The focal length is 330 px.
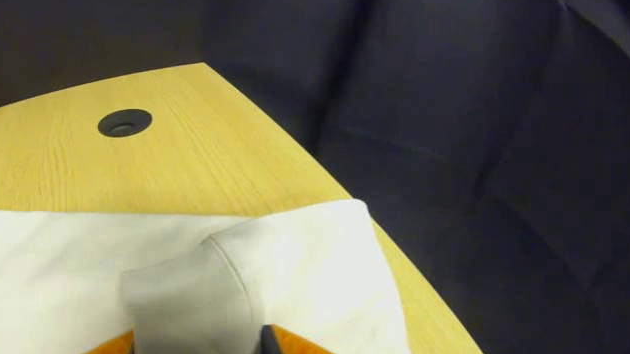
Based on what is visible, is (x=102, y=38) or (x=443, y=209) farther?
(x=443, y=209)

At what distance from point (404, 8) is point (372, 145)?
0.242 meters

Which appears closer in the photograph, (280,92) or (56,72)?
(56,72)

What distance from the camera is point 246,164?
242 mm

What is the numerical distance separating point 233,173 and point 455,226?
0.403 metres

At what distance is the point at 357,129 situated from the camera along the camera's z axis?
0.498 meters

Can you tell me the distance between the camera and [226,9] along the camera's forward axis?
1.261ft

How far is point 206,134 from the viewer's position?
26.4 centimetres

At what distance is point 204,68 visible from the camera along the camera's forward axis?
0.399 meters

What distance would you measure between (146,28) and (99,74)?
97 millimetres

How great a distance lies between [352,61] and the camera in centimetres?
45.3

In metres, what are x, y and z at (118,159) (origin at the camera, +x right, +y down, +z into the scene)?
(-0.151, -0.018, 0.216)

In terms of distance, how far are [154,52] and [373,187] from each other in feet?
1.338

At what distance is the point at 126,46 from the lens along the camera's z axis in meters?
0.336

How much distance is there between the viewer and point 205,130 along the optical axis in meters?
0.269

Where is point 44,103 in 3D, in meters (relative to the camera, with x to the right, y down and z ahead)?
(-0.302, -0.108, 0.267)

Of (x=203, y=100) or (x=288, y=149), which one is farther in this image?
(x=203, y=100)
